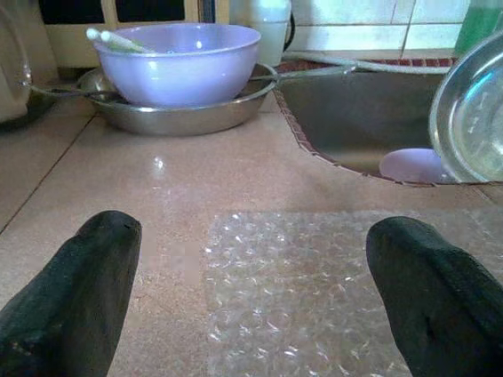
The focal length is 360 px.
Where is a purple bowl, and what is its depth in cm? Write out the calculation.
Pixel: (208, 68)
Edges: (102, 65), (253, 65)
Size in the image = 253 - 102 = 151 px
Real size: about 12.1 cm
Depth = focal length * real size / size in the image = 360 * 12.1 / 151 = 28.8 cm
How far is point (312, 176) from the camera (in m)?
0.243
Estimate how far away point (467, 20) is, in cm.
51.1
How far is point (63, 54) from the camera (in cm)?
39.2
